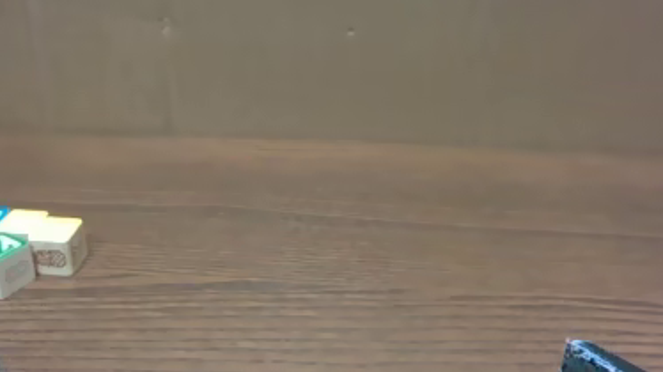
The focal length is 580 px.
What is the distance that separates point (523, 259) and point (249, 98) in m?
0.322

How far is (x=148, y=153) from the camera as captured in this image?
1.930ft

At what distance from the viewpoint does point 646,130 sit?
628 mm

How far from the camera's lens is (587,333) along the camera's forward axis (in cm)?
38.3

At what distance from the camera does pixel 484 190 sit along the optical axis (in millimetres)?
548

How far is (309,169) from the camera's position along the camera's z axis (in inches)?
22.44

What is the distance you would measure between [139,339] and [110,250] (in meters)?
0.106

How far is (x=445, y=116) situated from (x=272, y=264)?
0.287m

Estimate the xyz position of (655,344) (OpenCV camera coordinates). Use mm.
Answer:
(197, 97, 377)

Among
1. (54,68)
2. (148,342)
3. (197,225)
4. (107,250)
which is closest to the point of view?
(148,342)

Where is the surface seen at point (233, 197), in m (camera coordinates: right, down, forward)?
(-0.090, 0.010, 0.516)

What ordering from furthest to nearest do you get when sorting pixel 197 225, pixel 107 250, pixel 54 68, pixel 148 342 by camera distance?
pixel 54 68 > pixel 197 225 > pixel 107 250 > pixel 148 342

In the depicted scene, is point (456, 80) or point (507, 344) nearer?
point (507, 344)

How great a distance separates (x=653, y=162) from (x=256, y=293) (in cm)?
45.1

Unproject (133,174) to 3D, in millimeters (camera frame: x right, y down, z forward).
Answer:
(-194, -11, 546)

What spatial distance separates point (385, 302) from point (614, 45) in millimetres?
371

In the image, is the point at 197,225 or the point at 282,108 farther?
the point at 282,108

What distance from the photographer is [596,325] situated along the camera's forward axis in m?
0.391

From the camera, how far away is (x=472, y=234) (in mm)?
478

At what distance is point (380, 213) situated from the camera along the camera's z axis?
50.3 cm

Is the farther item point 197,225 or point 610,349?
point 197,225

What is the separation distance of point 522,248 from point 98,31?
1.512 ft

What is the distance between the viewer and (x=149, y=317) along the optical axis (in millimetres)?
370
